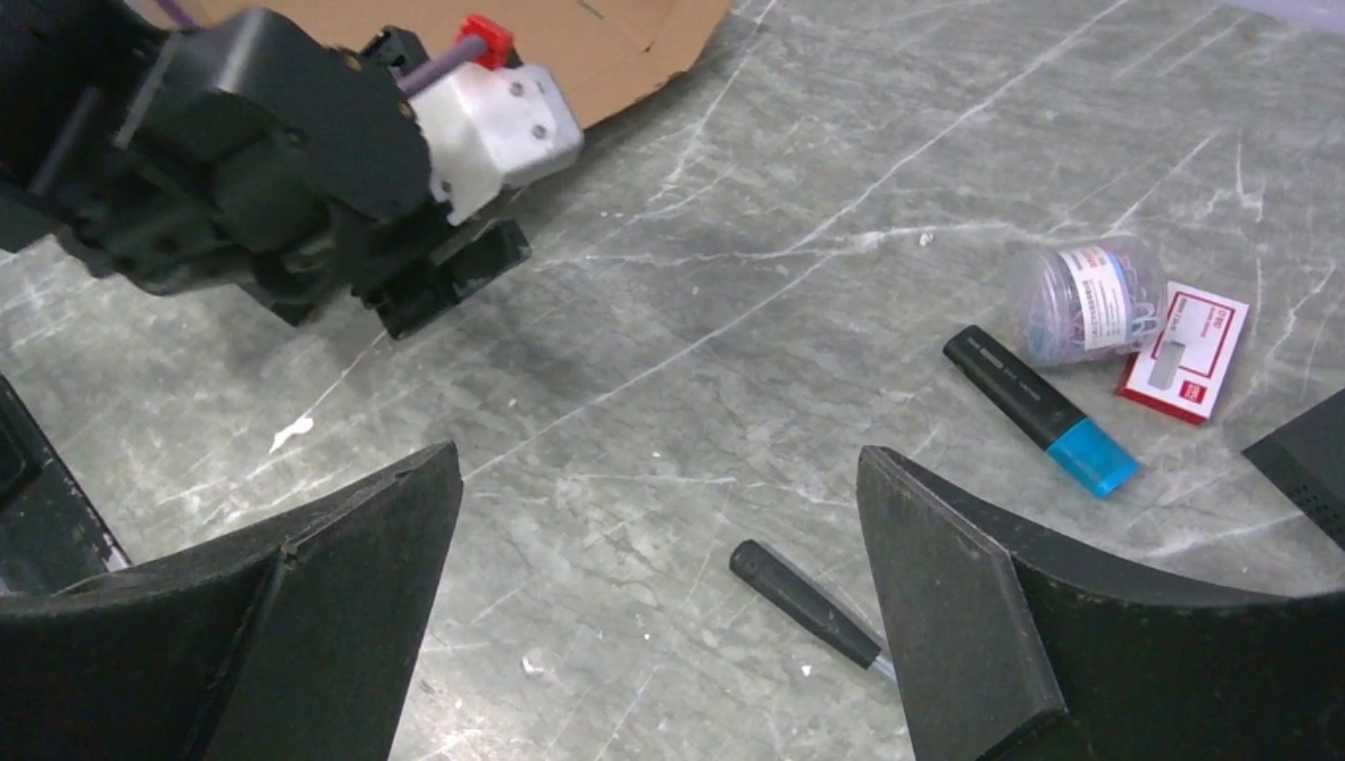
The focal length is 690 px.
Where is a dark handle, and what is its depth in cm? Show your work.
Pixel: (754, 563)
Opposite edges: (737, 550), (875, 658)
Apparent size = √((875 - 737)² + (658 - 550)²) = 175 px
Real size ≈ 8.0 cm
Distance from the camera = focal length · real size / apparent size = 690 · 8.0 / 175 = 31.5 cm
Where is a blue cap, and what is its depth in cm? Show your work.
Pixel: (1090, 455)
Opposite edges: (1074, 476), (1111, 439)
Apparent size = √((1111 - 1074)² + (476 - 439)²) = 52 px
Real size ≈ 2.5 cm
Distance from the camera = focal length · real size / apparent size = 690 · 2.5 / 52 = 33.2 cm
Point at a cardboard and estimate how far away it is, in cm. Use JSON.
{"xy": [614, 46], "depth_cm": 54.1}
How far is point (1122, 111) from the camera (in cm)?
42.2
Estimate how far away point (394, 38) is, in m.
0.318
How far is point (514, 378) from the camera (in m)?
0.427
